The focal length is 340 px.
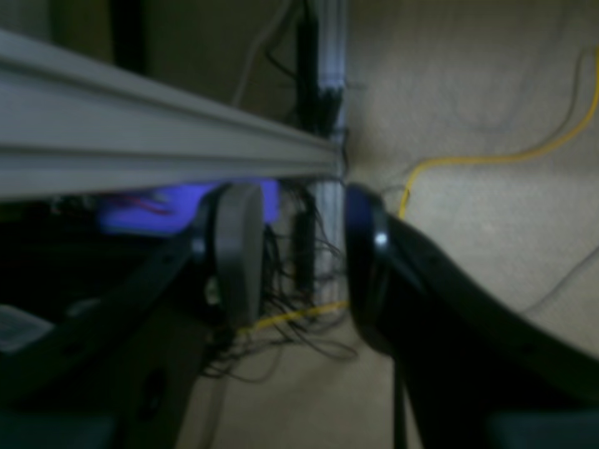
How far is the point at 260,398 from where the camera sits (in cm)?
104.8

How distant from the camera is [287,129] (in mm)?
435

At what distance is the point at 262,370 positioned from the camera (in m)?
1.03

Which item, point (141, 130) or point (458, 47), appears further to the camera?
point (458, 47)

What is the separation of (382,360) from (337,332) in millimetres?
138

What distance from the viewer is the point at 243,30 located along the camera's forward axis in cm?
87.2

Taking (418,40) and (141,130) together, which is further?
(418,40)

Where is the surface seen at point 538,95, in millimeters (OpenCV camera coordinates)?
(513, -276, 726)

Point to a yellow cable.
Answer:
(490, 159)

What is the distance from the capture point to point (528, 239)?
30.58 inches

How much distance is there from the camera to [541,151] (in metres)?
0.74

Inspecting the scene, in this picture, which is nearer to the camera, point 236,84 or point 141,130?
point 141,130

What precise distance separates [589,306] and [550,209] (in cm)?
24.0

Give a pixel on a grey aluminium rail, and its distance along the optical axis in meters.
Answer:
(87, 143), 0.153 meters

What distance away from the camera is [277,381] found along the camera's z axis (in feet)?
3.35

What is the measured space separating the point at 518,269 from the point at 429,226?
8.77 inches

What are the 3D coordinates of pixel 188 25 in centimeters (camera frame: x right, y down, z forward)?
(-29.6, -53.1, 90.9)

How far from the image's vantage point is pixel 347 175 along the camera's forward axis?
0.86 metres

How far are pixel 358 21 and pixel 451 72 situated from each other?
245 millimetres
